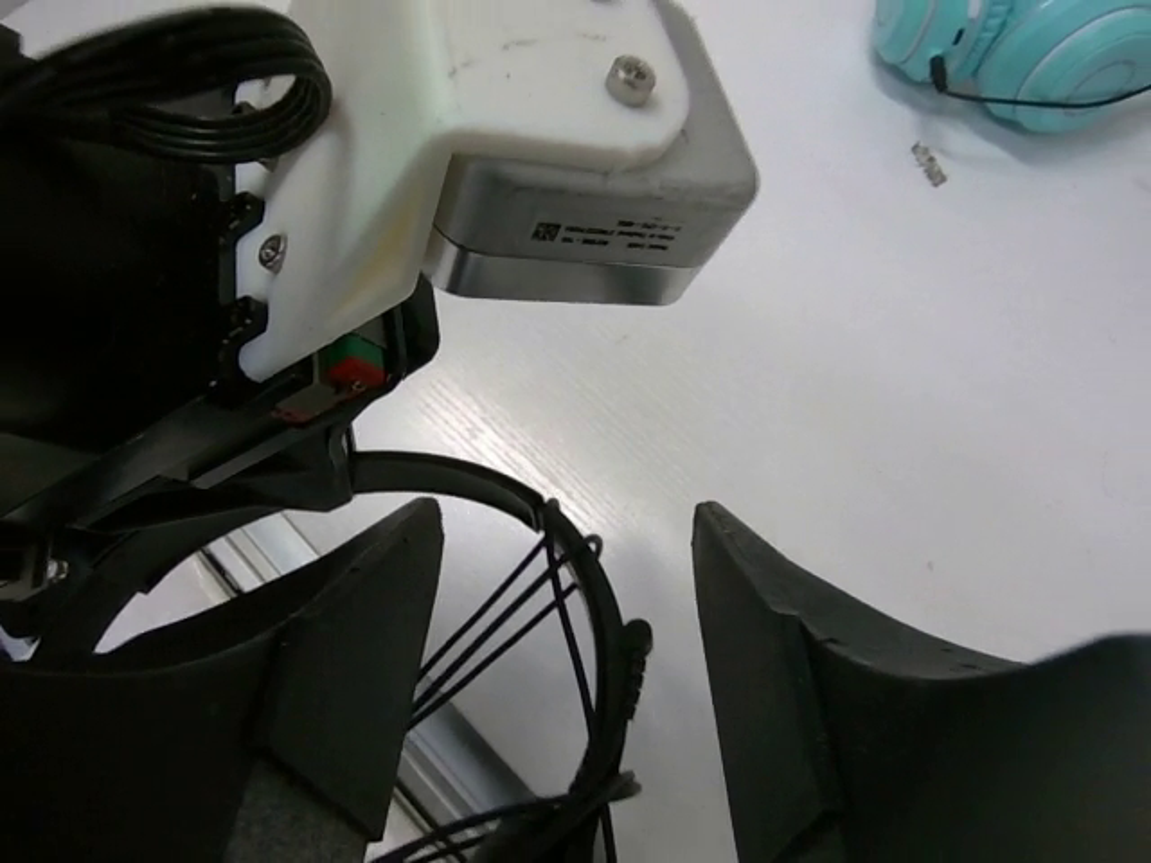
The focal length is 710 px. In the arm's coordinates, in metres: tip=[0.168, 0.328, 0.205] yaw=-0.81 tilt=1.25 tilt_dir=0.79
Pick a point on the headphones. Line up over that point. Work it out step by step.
Headphones: pixel (1045, 63)
Where the gripper would land: (585, 558)
Offset right in the picture ≈ 0.221 m
Offset up in the picture ≈ 0.262 m
Picture right, in the arm's axes = (cos(yaw), sin(yaw)) = (cos(-0.81), sin(-0.81)) = (0.689, -0.724)
Picture up, in the arm's axes = (-sin(yaw), cos(yaw)) = (0.724, 0.689)
Move = offset right × picture right + offset up × picture up = 0.221 × (0.689, -0.724) + 0.262 × (0.724, 0.689) = (0.342, 0.021) m
New position = tip + move = (0.168, 0.328) + (0.342, 0.021) = (0.510, 0.349) m
Length of the move = √(0.342² + 0.021²) = 0.343 m
Lined up to begin with (within 0.02 m)? 0.343 ≥ 0.02, so no
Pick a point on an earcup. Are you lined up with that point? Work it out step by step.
Earcup: pixel (912, 31)
Where the gripper would land: (585, 558)
Offset right in the picture ≈ 0.163 m
Offset up in the picture ≈ 0.299 m
Picture right, in the arm's axes = (cos(yaw), sin(yaw)) = (cos(-0.81), sin(-0.81)) = (0.689, -0.724)
Picture up, in the arm's axes = (-sin(yaw), cos(yaw)) = (0.724, 0.689)
Move = offset right × picture right + offset up × picture up = 0.163 × (0.689, -0.724) + 0.299 × (0.724, 0.689) = (0.329, 0.088) m
New position = tip + move = (0.168, 0.328) + (0.329, 0.088) = (0.497, 0.416) m
Length of the move = √(0.329² + 0.088²) = 0.341 m
Lined up (within 0.02 m)? 0.341 ≥ 0.02, so no
